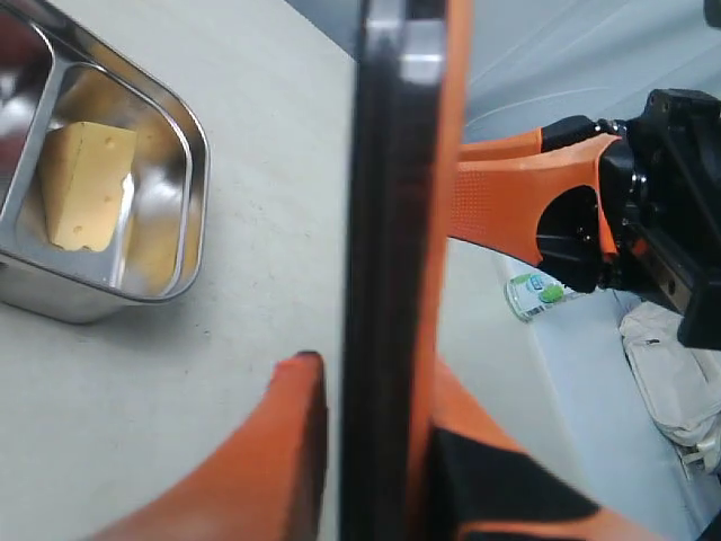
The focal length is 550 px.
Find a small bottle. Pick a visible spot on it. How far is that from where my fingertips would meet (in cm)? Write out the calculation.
Where the fingertips would meet: pixel (366, 393), depth ≈ 12.0 cm
Small bottle: pixel (535, 294), depth ≈ 91.6 cm
Ahead = object depth - fingertip depth = 91.6 - 12.0 = 79.6 cm
Right of the fingertips ≈ 28.9 cm
Down from the fingertips ≈ 4.9 cm
Distance = sqrt(ahead^2 + right^2 + down^2) = sqrt(79.6^2 + 28.9^2 + 4.9^2) = 84.8 cm
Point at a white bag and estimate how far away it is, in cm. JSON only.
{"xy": [676, 371], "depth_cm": 131.4}
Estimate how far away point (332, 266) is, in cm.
52.8
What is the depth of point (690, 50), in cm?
99.7
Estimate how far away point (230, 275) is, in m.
0.411
